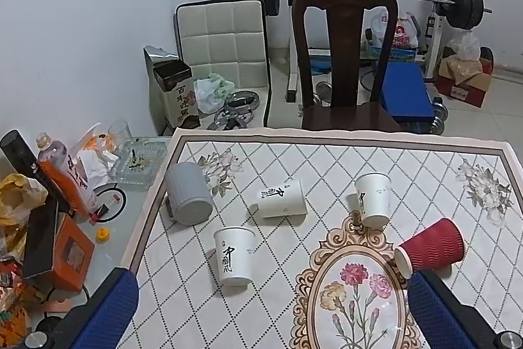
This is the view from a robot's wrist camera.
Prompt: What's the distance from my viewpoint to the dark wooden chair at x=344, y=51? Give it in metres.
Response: 1.222 m.

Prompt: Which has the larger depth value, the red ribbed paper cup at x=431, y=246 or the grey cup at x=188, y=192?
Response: The grey cup is the farther one.

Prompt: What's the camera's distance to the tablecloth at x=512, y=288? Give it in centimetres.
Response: Estimated at 47.5 cm.

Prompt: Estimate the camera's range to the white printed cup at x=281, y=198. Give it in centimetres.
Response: The white printed cup at x=281, y=198 sits about 59.9 cm away.

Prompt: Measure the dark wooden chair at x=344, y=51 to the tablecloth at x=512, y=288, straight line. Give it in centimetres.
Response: Somewhere around 103.9 cm.

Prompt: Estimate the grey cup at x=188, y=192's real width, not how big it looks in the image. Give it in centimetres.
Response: That'd be about 8.7 cm.

